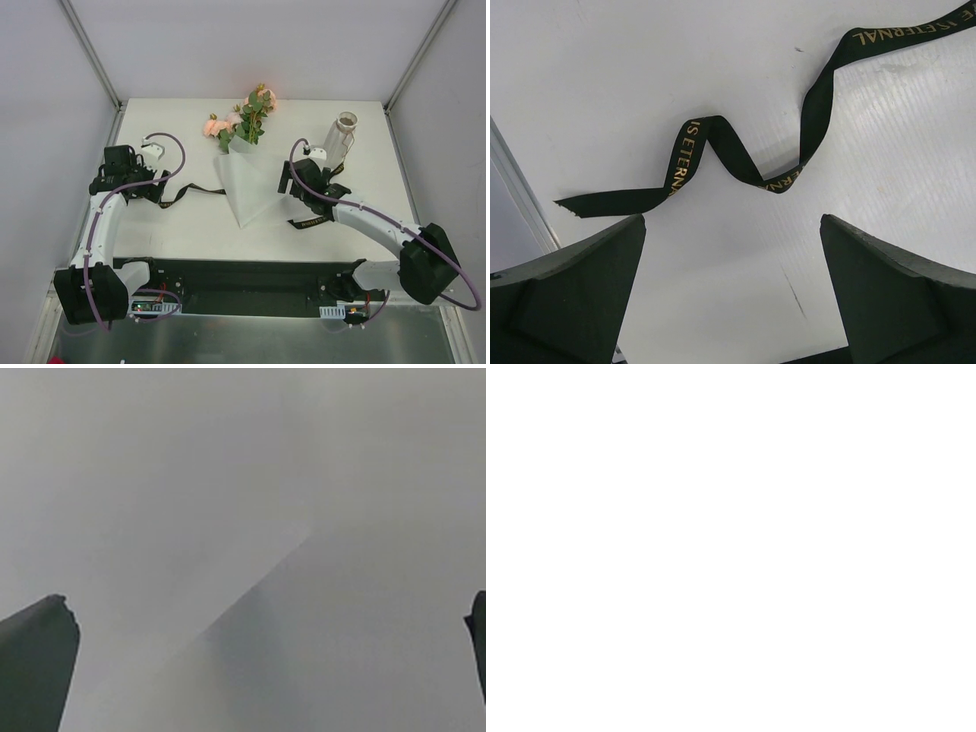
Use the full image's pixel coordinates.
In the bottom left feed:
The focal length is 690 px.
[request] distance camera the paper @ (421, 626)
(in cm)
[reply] 24.2 cm
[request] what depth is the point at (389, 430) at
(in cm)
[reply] 24.3 cm
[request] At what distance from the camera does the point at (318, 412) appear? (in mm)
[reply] 247 mm
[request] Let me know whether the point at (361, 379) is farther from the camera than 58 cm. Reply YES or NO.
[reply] NO
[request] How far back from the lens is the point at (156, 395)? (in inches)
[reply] 10.1 in
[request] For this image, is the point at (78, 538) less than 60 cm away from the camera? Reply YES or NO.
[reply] YES
